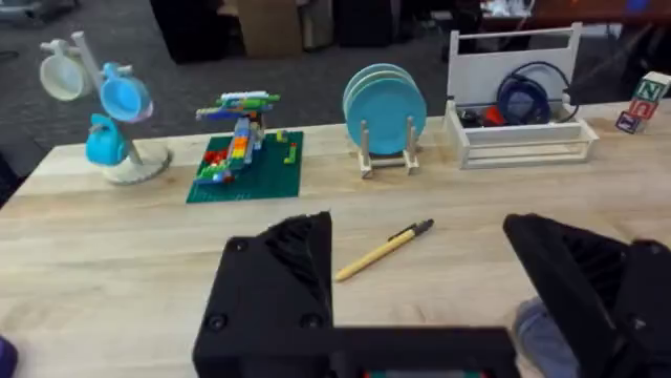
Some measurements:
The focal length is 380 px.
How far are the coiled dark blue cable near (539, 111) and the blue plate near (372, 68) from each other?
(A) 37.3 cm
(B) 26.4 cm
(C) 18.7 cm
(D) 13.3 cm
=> (B) 26.4 cm
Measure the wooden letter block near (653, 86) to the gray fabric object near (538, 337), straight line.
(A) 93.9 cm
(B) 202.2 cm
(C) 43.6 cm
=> (C) 43.6 cm
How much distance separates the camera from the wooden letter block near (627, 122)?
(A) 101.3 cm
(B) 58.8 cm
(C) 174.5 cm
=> (B) 58.8 cm
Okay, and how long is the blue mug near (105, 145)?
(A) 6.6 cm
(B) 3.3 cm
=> (A) 6.6 cm
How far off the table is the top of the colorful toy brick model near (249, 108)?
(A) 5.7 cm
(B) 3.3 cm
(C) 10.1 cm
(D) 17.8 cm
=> (C) 10.1 cm
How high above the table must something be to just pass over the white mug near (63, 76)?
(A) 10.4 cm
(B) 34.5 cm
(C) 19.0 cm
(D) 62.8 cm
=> (C) 19.0 cm
